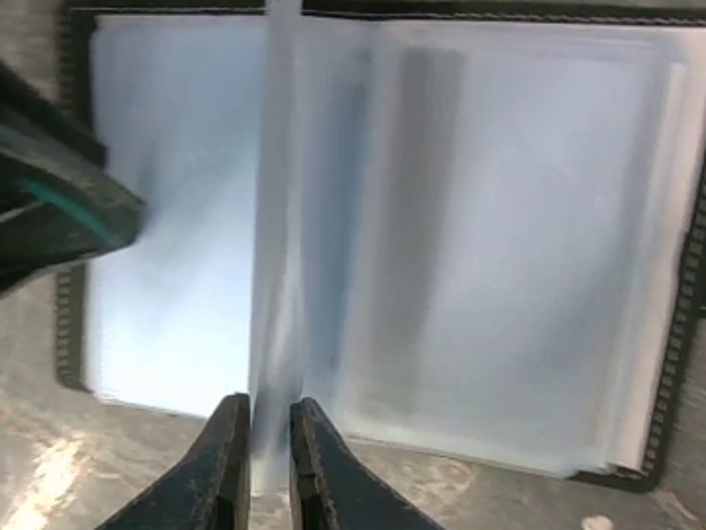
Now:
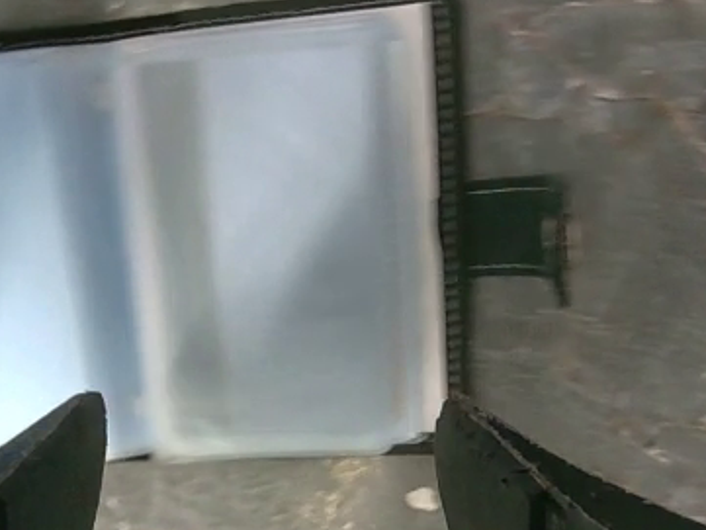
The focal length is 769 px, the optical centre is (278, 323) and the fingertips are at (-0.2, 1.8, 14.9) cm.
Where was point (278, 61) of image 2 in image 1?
[549, 66]
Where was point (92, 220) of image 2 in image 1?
[325, 191]
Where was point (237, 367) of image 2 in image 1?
[434, 362]
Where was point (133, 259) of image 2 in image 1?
[357, 237]
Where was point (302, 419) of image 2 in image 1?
[490, 425]
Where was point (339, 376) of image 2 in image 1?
[538, 391]
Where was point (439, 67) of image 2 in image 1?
out of view
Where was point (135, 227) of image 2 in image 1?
[366, 205]
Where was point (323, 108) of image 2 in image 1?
[586, 121]
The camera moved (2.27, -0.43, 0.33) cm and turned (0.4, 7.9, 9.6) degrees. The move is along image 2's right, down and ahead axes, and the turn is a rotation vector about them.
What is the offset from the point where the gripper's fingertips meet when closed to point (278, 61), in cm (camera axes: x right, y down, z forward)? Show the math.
Match in image 1: (549, 66)
Lens distortion: small
Without the rotation = (549, 66) rotated by (-0.4, -7.9, -9.6) degrees = (391, 49)
Shift in x = 391 - 278 = 113 px
Pixels from centre = 391 - 278 = 113 px
Depth = (focal length × move right - pixels from centre × move ahead) / shift = (769 × 2.27 - 113 × 0.33) / 113 = (1745.63 - 37.29) / 113 = 1708.34 / 113 = 15.1 cm
Right of the camera = (x - centre x) × depth / focal length = (278 - 278) × 15.1 / 769 = 0.0 cm
Down from the camera = (y - centre y) × depth / focal length = (61 - 323) × 15.1 / 769 = -5.1 cm
Offset = (right, down, depth) - fingertips = (0.0, -5.1, 15.1) - (-0.2, 1.8, 14.9) = (0.2, -6.9, 0.2) cm
Between the fingers? no
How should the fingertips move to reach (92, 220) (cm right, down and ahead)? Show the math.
Match in image 1: (325, 191)
Lens distortion: small
Without the rotation = (325, 191) rotated by (-0.4, -7.9, -9.6) degrees = (197, 199)
Shift in x = 197 - 92 = 105 px
Pixels from centre = 197 - 278 = -81 px
Depth = (focal length × move right - pixels from centre × move ahead) / shift = (769 × 2.27 - (-81) × 0.33) / 105 = (1745.63 - (-26.73)) / 105 = 1772.36 / 105 = 16.9 cm
Right of the camera = (x - centre x) × depth / focal length = (92 - 278) × 16.9 / 769 = -4.1 cm
Down from the camera = (y - centre y) × depth / focal length = (220 - 323) × 16.9 / 769 = -2.3 cm
Offset = (right, down, depth) - fingertips = (-4.1, -2.3, 16.9) - (-0.2, 1.8, 14.9) = (-3.9, -4.1, 2.0) cm
Between the fingers? no
